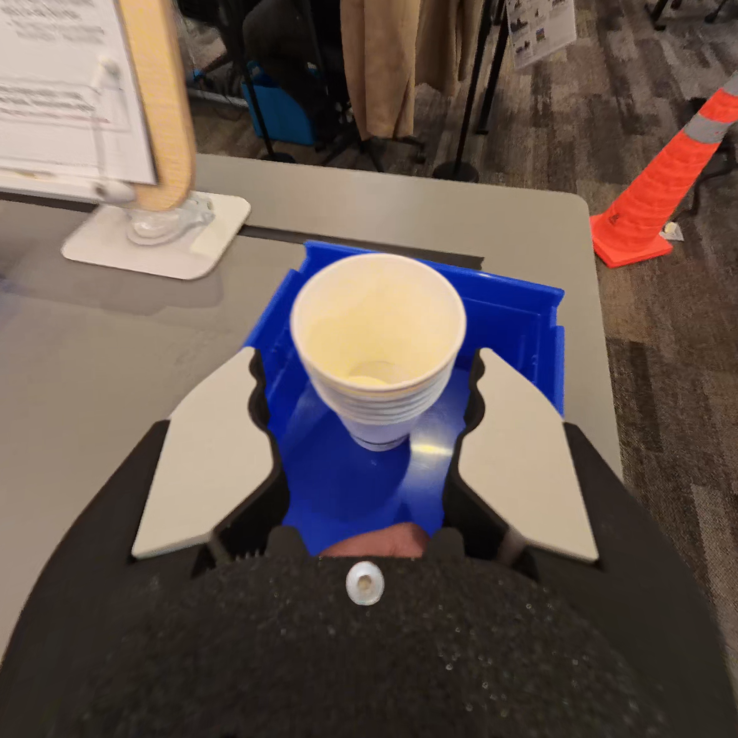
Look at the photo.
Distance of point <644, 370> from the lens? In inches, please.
43 in
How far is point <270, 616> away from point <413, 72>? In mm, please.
1723 mm
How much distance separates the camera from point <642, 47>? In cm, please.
237 cm
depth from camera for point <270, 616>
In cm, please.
5 cm
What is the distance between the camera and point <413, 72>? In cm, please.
124 cm
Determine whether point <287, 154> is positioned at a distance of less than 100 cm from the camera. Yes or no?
no
